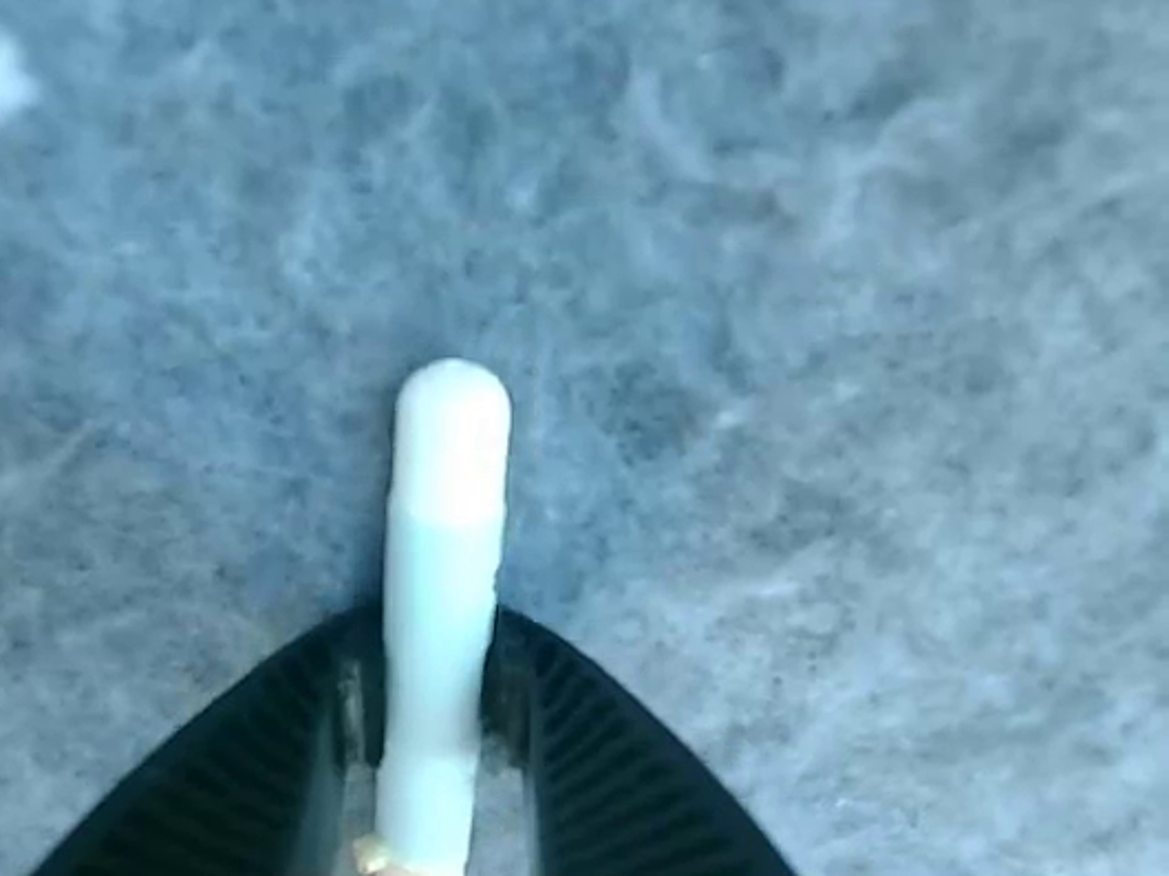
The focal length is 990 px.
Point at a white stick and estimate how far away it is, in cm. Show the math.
Position in the image: (451, 413)
Endpoints: (386, 665), (481, 672)
Span in pixels = sqrt((481 - 386)^2 + (672 - 665)^2) = 95 px
Actual span: about 1.0 cm
Depth = focal length * actual span / span in pixels = 990 * 1.0 / 95 = 10.4 cm
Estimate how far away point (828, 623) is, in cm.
11.1
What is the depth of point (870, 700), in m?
0.12
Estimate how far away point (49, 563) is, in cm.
11.2
